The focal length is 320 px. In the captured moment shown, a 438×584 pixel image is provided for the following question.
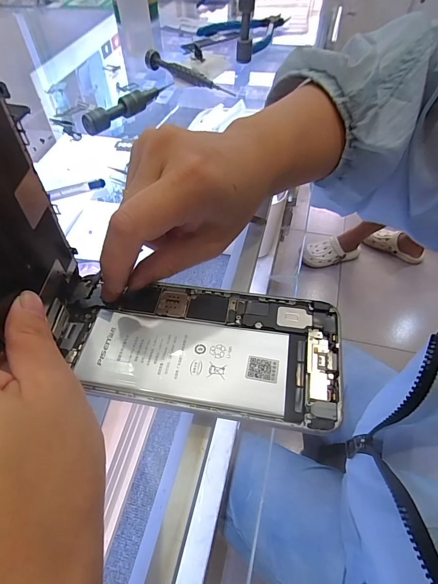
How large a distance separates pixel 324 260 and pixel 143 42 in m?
1.180

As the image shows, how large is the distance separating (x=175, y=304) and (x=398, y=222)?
25.2 cm

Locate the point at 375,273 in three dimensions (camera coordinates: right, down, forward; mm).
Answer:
(651, -46, 1450)

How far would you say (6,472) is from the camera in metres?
0.076

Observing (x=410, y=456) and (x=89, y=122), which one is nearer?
(x=410, y=456)

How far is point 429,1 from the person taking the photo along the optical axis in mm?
2167

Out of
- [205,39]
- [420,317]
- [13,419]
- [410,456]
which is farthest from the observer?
[420,317]

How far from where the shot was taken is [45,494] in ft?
0.263

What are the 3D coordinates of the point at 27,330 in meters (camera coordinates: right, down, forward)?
(-0.077, 0.017, 0.124)

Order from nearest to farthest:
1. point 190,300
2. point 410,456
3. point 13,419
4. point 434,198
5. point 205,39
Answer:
point 13,419 < point 190,300 < point 410,456 < point 434,198 < point 205,39

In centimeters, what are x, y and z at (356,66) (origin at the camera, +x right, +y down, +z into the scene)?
(8.5, -13.7, 24.3)

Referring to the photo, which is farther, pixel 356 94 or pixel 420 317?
pixel 420 317

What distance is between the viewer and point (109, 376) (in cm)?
16.0

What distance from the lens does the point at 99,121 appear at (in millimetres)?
327

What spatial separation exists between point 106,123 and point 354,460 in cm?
37.2

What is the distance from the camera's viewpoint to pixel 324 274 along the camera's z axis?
149.6 cm

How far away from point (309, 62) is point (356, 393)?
0.448m

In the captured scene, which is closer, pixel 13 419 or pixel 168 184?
pixel 13 419

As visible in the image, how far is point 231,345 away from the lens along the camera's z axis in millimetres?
173

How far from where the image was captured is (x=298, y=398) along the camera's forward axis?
0.155 metres

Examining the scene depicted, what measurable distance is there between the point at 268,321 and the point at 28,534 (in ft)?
0.470

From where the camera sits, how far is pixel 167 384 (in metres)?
0.158

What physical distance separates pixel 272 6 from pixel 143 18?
2.310ft
